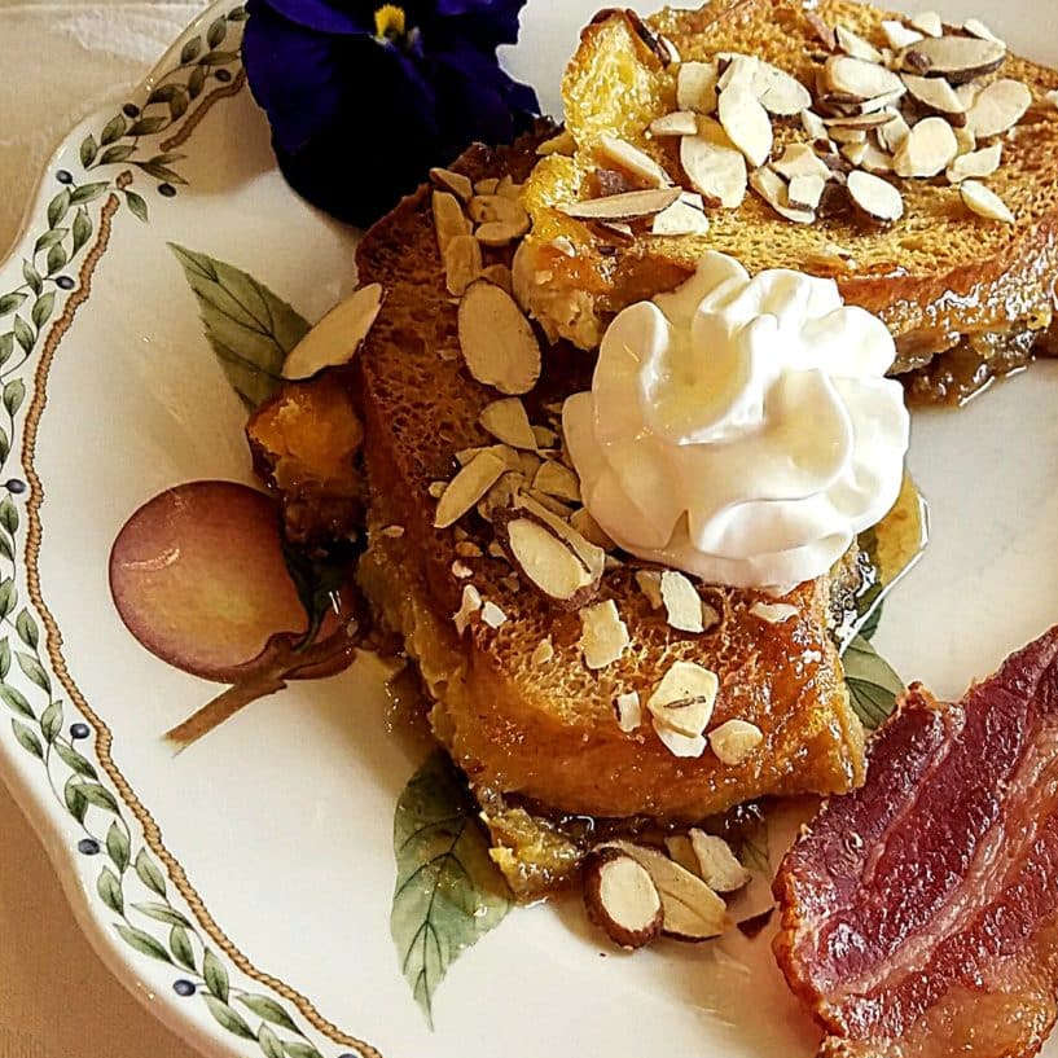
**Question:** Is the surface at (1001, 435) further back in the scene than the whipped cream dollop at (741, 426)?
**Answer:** Yep

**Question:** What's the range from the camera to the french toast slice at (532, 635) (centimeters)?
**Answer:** 29.5 cm

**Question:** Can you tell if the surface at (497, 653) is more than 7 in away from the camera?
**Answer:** Yep

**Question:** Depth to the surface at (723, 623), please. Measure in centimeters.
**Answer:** 30.2 cm

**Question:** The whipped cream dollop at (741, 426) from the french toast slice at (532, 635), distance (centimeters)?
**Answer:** 3.9 cm

